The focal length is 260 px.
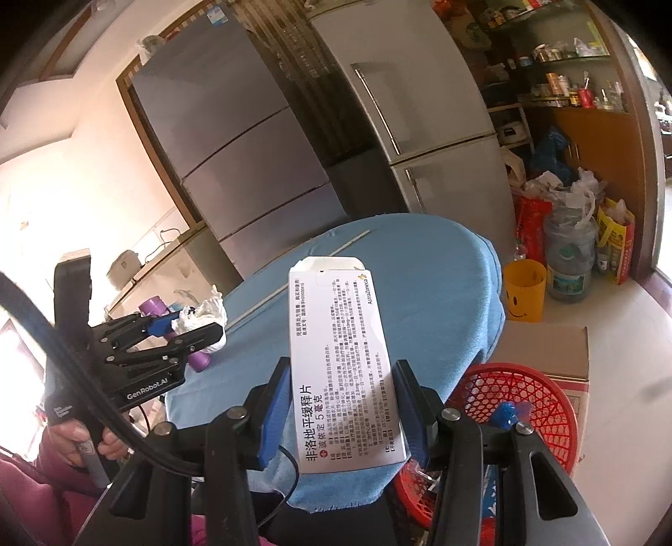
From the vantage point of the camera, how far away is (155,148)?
1304mm

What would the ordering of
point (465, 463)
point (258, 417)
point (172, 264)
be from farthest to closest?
point (172, 264)
point (258, 417)
point (465, 463)

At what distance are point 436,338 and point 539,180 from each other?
44.05 inches

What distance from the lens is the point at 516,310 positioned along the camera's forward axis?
835 mm

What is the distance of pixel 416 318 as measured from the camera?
38.2cm

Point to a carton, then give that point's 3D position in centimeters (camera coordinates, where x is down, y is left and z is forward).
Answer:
(342, 365), at (3.2, -0.1, 11.6)

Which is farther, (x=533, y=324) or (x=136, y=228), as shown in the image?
(x=136, y=228)

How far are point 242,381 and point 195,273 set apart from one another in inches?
38.08

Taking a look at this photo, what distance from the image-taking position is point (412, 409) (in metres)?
0.082

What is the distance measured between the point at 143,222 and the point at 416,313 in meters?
2.111

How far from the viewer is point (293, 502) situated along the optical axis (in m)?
0.232

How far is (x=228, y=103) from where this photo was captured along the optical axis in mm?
708

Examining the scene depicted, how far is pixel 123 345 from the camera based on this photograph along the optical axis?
16.9 cm

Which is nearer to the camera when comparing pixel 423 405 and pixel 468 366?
pixel 423 405

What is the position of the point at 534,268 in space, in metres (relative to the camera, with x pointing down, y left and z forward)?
(-0.110, -0.784, 0.826)

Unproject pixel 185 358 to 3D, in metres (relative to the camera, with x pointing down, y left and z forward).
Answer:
(0.048, 0.117, 0.167)

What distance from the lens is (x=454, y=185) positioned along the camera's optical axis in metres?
0.904

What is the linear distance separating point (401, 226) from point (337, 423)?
662mm
